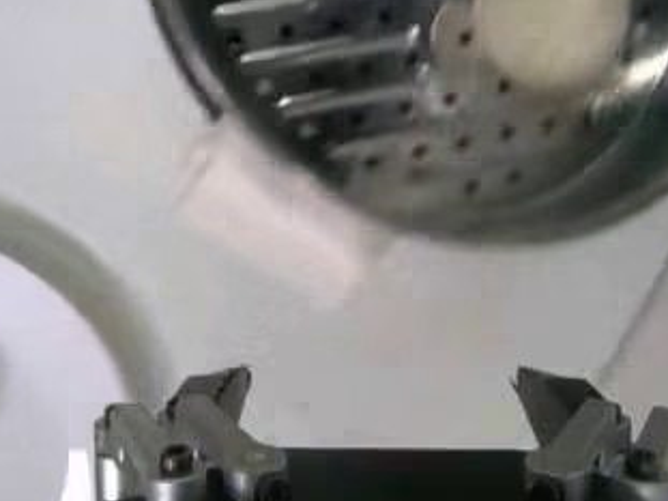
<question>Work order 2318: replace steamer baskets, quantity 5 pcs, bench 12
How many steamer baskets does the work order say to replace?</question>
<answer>5 pcs</answer>
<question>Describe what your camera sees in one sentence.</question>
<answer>An open gripper is over a pale surface, facing a shiny metal pan with a perforated base that holds a pale rounded item, with part of a round white object at the left.</answer>
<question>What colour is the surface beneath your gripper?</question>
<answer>White or pale grey</answer>
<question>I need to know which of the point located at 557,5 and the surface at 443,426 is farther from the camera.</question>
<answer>The surface at 443,426</answer>
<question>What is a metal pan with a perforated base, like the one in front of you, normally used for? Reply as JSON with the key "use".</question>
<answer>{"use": "steaming or draining food"}</answer>
